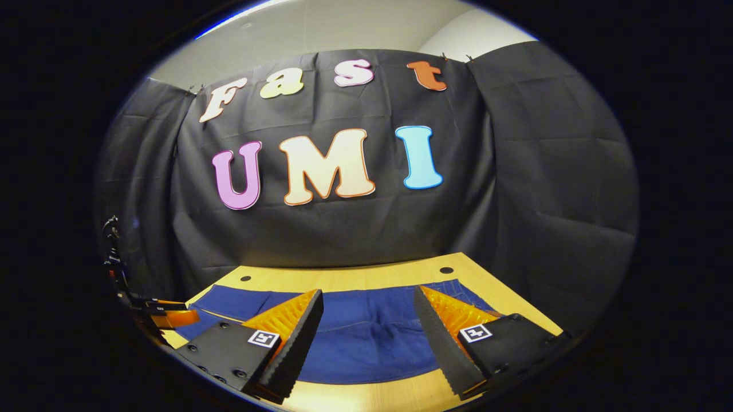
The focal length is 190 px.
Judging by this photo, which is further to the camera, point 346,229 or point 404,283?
point 346,229

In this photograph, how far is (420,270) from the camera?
66.3cm

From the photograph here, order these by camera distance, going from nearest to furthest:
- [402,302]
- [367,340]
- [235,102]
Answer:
1. [367,340]
2. [402,302]
3. [235,102]

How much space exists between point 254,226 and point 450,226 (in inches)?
34.12

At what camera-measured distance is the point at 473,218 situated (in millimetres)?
788

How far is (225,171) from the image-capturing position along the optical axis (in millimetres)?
619

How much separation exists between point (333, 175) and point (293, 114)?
0.383 metres

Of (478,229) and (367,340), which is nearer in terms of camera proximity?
(367,340)

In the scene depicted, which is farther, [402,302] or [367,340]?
[402,302]

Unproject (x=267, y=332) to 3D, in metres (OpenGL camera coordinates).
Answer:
(-0.054, -0.076, -0.068)

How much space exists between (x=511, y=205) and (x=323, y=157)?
91.4 centimetres

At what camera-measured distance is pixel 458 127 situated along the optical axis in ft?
2.329

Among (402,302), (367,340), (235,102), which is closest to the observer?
(367,340)

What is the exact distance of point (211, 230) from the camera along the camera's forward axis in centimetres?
64.0

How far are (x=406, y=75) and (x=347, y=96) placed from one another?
0.347 meters

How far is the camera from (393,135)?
27.78 inches

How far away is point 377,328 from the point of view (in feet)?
1.164

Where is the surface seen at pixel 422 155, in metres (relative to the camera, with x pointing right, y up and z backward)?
(0.237, 0.266, -0.720)

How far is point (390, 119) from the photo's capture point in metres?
0.698

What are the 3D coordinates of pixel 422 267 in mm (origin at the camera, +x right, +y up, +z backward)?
(226, -259, -686)

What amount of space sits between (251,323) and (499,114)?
1.147 m

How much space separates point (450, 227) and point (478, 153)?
1.434 feet

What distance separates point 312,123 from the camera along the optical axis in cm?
68.2
